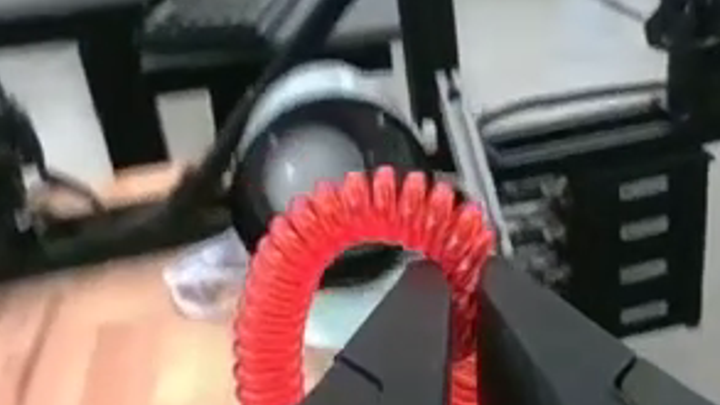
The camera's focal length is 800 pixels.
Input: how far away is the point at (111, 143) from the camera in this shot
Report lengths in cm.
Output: 101.7 cm from the camera.
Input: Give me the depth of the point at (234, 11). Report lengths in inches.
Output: Roughly 40.3 in from the viewpoint.
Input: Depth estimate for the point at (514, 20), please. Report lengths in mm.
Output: Depth: 3654 mm.
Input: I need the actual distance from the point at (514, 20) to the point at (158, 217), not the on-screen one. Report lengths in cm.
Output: Close to 325.8 cm.
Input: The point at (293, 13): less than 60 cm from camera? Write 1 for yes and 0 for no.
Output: 0
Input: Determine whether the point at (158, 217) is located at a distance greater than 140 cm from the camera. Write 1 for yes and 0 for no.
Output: 0
